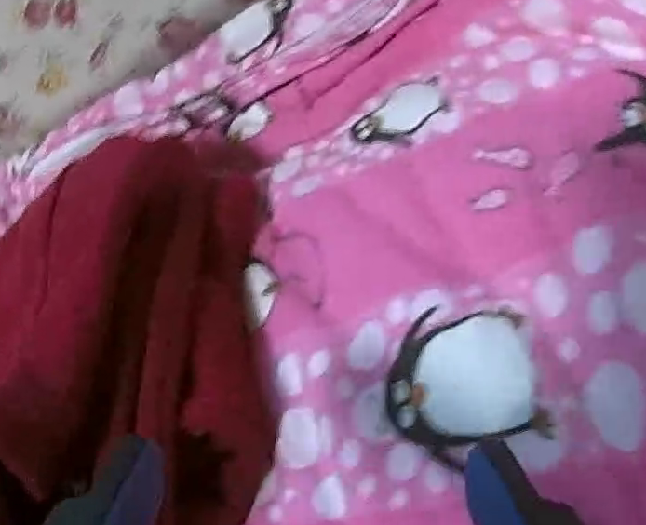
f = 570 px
> I'd like the distance from the camera to the spot at <120, 255>. I need it in centimetres. Round it.
approximately 21 cm
> please estimate depth for the spot at <22, 50>
I need it in centimetres. Round it.
approximately 34 cm
> How far away does the spot at <484, 397> sit from the point where this was shot (centimetres)? Round it.
approximately 15 cm
> Guess how far the spot at <326, 332> is from the lens. I need it in centimetres. Round it.
approximately 20 cm
> Which of the spot at <88, 409> and the spot at <195, 74> is at the greater distance from the camera?
the spot at <195, 74>
> Camera-to-spot at <254, 430> range (centimetres)? Round it.
approximately 18 cm
